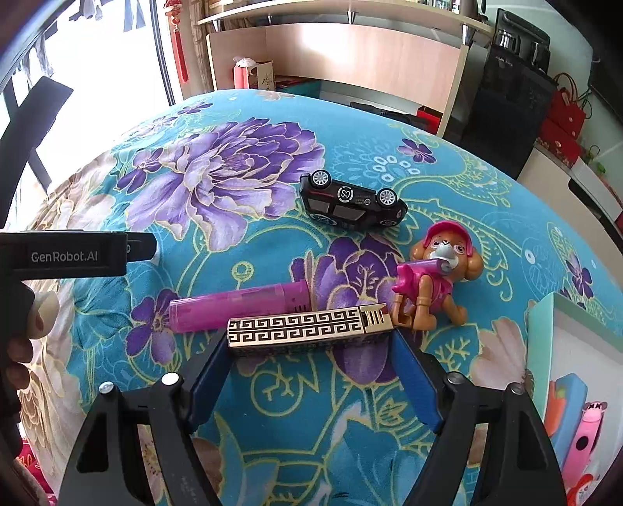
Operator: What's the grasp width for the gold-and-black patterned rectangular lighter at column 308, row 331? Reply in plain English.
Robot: It measures about 0.6 inches.
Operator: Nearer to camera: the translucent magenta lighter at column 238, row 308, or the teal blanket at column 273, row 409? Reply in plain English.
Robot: The teal blanket is closest.
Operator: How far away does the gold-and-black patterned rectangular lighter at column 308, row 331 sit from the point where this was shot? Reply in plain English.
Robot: Roughly 4.3 inches.
